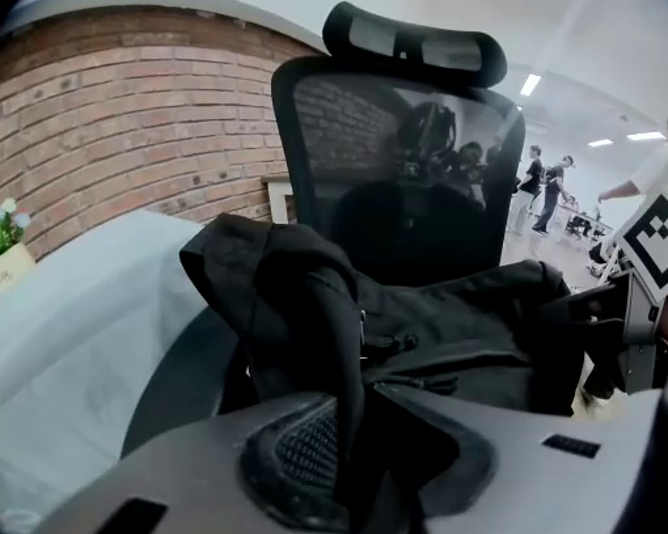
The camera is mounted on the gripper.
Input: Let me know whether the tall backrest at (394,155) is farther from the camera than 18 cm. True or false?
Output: true
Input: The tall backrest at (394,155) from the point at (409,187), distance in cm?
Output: Straight line: 6.3 cm.
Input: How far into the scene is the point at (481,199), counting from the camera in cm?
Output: Approximately 32.9 cm.
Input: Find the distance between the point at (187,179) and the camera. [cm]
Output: It's 58.5 cm away.
